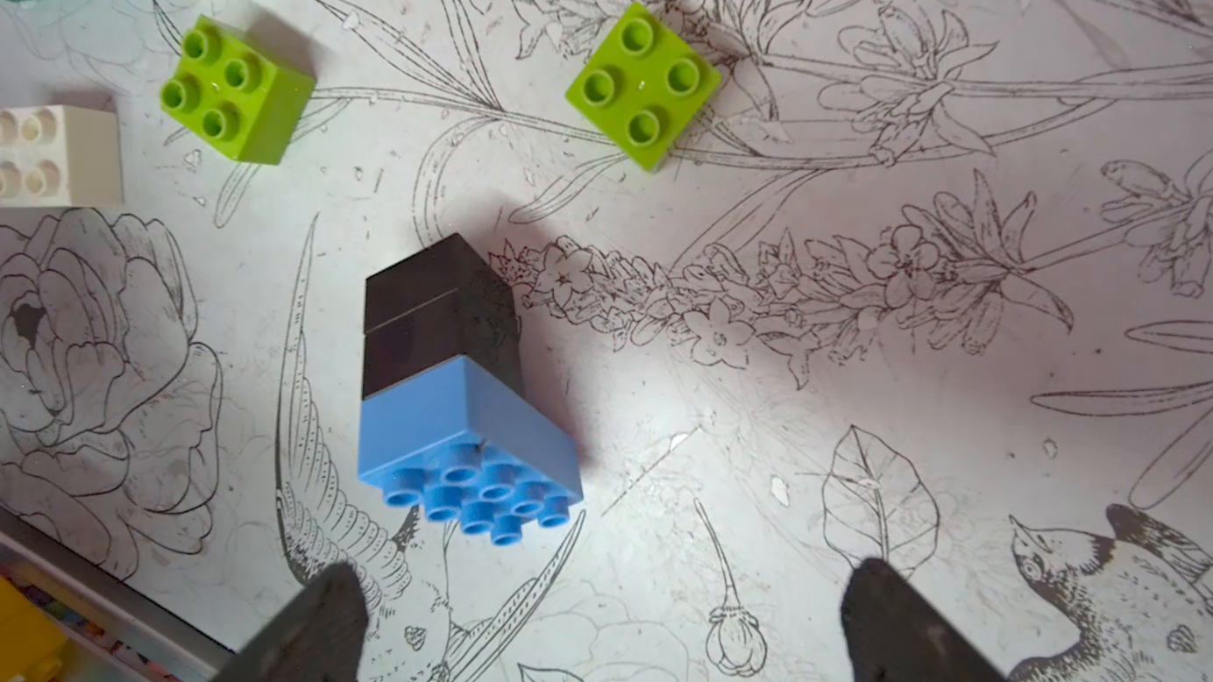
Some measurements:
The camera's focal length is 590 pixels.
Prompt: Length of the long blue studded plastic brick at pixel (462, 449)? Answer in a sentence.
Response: Lengthwise, the long blue studded plastic brick at pixel (462, 449) comes in at around 61mm.

